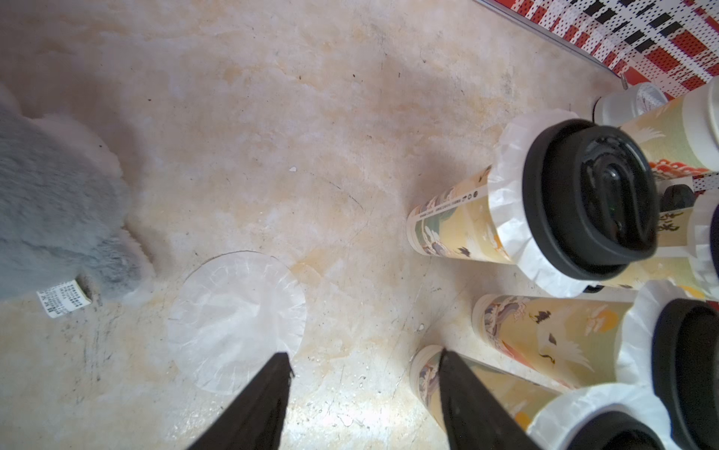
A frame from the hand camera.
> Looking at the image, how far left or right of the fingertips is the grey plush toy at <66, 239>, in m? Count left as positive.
+0.194
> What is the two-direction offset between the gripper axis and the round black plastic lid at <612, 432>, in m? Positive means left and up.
[-0.125, -0.057]
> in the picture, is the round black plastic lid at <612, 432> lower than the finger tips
yes
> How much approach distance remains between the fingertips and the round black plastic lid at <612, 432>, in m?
0.006
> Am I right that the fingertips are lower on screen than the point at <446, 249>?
yes
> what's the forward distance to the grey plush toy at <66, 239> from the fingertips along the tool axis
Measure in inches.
3.1
